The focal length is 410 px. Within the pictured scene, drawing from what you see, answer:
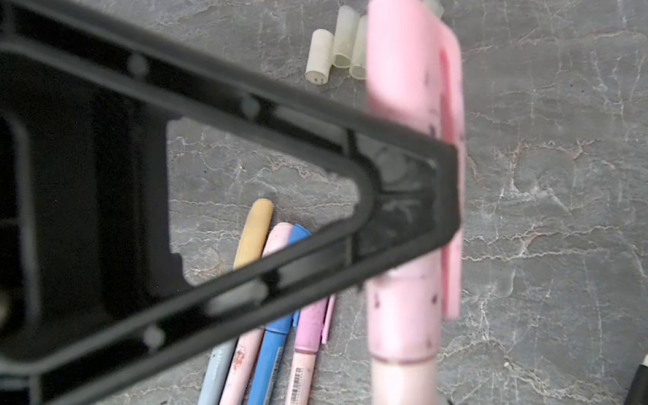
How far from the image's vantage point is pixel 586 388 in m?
0.17

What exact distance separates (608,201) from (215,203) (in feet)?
0.79

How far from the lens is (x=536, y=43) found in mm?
229

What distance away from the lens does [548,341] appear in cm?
18.0

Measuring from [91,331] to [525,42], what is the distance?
24.7 cm

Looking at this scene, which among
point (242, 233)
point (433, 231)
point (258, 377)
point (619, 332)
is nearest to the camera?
point (433, 231)

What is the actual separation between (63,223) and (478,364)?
179 millimetres

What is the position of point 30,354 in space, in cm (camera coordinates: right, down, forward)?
(-4.1, 2.1, 6.8)

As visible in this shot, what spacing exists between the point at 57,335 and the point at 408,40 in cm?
7.0

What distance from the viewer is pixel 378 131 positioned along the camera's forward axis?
0.224ft

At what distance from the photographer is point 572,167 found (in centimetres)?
19.8

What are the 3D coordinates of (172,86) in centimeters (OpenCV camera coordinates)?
(-2.3, -1.7, 7.3)

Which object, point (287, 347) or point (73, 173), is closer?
point (73, 173)

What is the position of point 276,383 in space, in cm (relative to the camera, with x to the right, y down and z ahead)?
(-2.4, 9.5, 23.8)

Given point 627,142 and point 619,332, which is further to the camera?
point 627,142

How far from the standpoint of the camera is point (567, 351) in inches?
6.87

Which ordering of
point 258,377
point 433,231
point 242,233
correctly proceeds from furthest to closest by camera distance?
point 242,233 → point 258,377 → point 433,231

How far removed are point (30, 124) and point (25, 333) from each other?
0.096ft

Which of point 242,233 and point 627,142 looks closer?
point 627,142

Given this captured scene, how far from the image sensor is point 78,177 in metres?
0.08

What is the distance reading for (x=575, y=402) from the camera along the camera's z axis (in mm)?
167

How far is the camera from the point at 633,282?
170mm

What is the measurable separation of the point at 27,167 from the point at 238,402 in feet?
0.65
